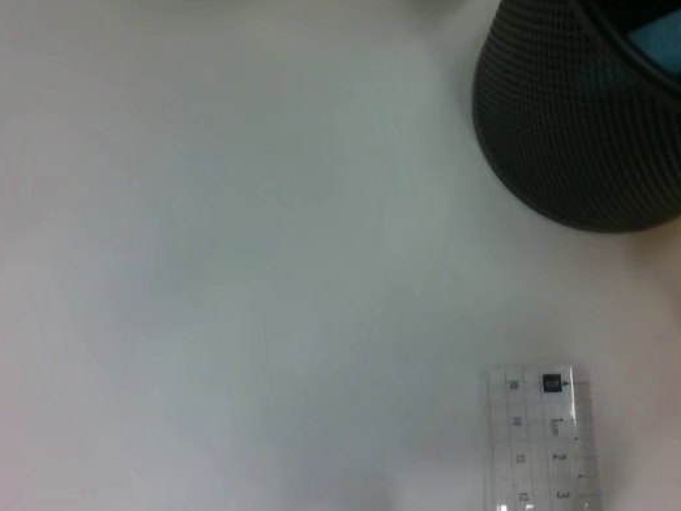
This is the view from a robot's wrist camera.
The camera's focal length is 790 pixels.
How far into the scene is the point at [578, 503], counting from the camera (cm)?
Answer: 21.4 cm.
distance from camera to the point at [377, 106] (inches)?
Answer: 9.1 in.
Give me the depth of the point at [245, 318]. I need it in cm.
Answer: 22.4 cm.
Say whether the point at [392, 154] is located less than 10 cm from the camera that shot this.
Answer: Nope.
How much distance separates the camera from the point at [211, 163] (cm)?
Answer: 23.1 cm.
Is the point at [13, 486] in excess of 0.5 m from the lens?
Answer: Nope.
